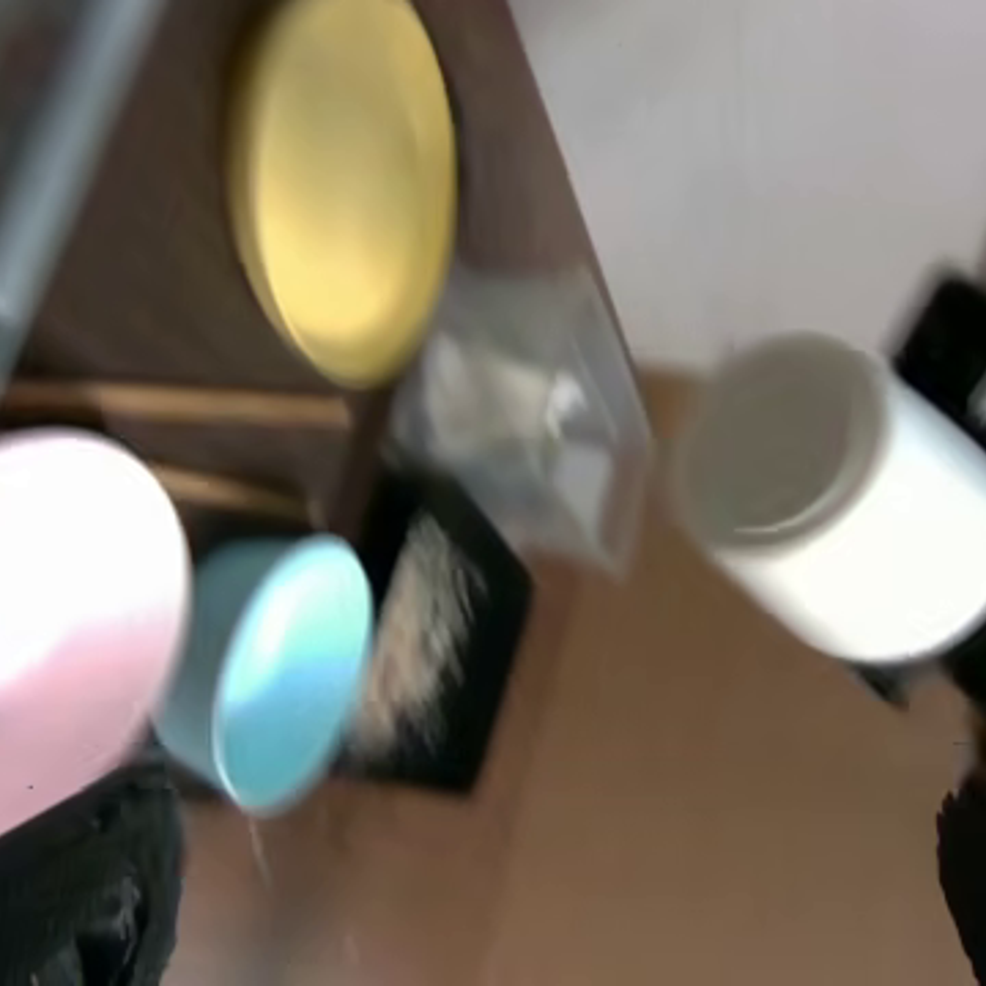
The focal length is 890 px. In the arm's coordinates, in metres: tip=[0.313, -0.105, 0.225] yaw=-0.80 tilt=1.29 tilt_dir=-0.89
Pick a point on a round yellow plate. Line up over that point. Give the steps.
Round yellow plate: pixel (343, 154)
Where the gripper would land: left of the image
Gap right in the image ≈ 0.345 m
Gap up in the image ≈ -0.005 m
Image right, in the arm's axes = (cos(yaw), sin(yaw)) = (cos(-0.80), sin(-0.80)) = (0.697, -0.717)
Image up, in the arm's axes = (-sin(yaw), cos(yaw)) = (0.717, 0.697)
Move = gap right * image right + gap up * image up = 0.345 * (0.697, -0.717) + (-0.005) * (0.717, 0.697) = (0.237, -0.251) m
Goal = tip + move = (0.313, -0.105) + (0.237, -0.251) = (0.550, -0.356) m
Length of the move = sqrt(0.237^2 + (-0.251)^2) = 0.345 m
Already lined up (within 0.02 m)? 0.345 >= 0.02, so no
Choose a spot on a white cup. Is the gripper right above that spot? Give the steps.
White cup: pixel (847, 508)
Where the gripper would land: left of the image
Gap right in the image ≈ 0.117 m
Gap up in the image ≈ -0.026 m
Image right, in the arm's axes = (cos(yaw), sin(yaw)) = (cos(-0.80), sin(-0.80)) = (0.697, -0.717)
Image up, in the arm's axes = (-sin(yaw), cos(yaw)) = (0.717, 0.697)
Move = gap right * image right + gap up * image up = 0.117 * (0.697, -0.717) + (-0.026) * (0.717, 0.697) = (0.063, -0.102) m
Goal = tip + move = (0.313, -0.105) + (0.063, -0.102) = (0.376, -0.207) m
Length of the move = sqrt(0.063^2 + (-0.102)^2) = 0.120 m
Lined up (within 0.02 m)? 0.120 >= 0.02, so no
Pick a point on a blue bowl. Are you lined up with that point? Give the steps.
Blue bowl: pixel (258, 710)
Where the gripper would land: left of the image
Gap right in the image ≈ 0.200 m
Gap up in the image ≈ -0.239 m
Image right, in the arm's axes = (cos(yaw), sin(yaw)) = (cos(-0.80), sin(-0.80)) = (0.697, -0.717)
Image up, in the arm's axes = (-sin(yaw), cos(yaw)) = (0.717, 0.697)
Move = gap right * image right + gap up * image up = 0.200 * (0.697, -0.717) + (-0.239) * (0.717, 0.697) = (-0.032, -0.310) m
Goal = tip + move = (0.313, -0.105) + (-0.032, -0.310) = (0.281, -0.415) m
Length of the move = sqrt((-0.032)^2 + (-0.310)^2) = 0.312 m
Lined up (within 0.02 m)? 0.312 >= 0.02, so no
